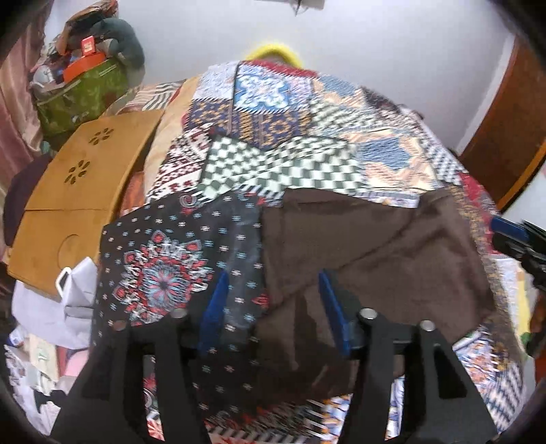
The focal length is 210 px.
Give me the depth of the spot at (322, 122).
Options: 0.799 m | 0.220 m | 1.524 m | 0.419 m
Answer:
0.419 m
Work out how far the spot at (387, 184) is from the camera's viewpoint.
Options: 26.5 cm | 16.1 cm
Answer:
26.5 cm
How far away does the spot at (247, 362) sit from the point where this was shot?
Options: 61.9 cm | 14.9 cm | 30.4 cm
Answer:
14.9 cm
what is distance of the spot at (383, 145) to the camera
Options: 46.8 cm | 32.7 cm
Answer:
32.7 cm
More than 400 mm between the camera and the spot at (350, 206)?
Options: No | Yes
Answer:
No
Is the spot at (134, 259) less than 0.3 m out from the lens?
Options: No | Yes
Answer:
Yes
